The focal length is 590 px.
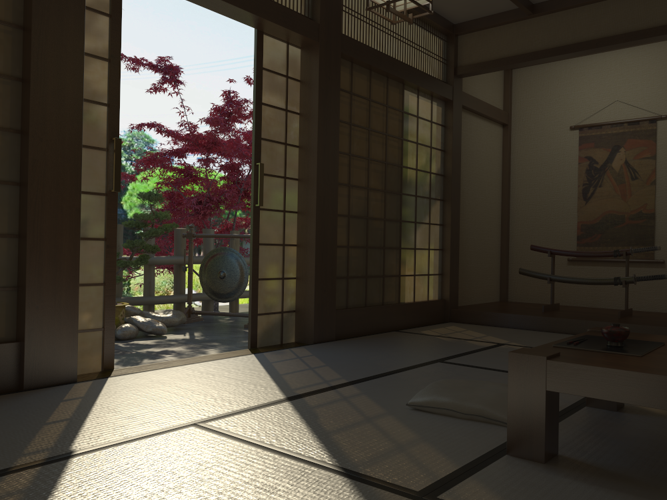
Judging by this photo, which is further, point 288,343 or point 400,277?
point 400,277

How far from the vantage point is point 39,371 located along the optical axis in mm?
2829

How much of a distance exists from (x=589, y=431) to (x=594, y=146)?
4864 millimetres

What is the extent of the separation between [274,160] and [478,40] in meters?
2.81

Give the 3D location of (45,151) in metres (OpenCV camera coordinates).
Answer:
(-1.38, -0.47, 2.83)

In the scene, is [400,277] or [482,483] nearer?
[482,483]

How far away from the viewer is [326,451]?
201 cm

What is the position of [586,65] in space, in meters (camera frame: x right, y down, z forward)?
(2.78, -2.03, 6.49)

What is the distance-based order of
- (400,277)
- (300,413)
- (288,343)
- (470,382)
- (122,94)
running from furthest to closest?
(122,94) → (400,277) → (288,343) → (470,382) → (300,413)

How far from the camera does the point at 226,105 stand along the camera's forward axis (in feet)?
26.2

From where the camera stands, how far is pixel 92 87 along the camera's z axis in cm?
323

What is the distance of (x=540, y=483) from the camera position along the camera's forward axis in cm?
176

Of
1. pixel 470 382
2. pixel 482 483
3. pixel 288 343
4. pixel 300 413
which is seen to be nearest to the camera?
pixel 482 483

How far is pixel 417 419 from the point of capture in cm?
241

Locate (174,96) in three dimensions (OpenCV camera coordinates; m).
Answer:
(-2.80, -2.71, 10.38)

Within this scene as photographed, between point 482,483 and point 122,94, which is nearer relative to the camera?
point 482,483

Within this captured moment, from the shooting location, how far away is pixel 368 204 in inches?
197

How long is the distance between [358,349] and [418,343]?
0.57 m

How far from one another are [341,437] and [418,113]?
4053mm

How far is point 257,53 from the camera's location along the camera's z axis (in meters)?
4.14

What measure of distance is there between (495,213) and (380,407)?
476 cm

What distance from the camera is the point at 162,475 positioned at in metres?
1.76

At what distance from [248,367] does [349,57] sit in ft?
8.58
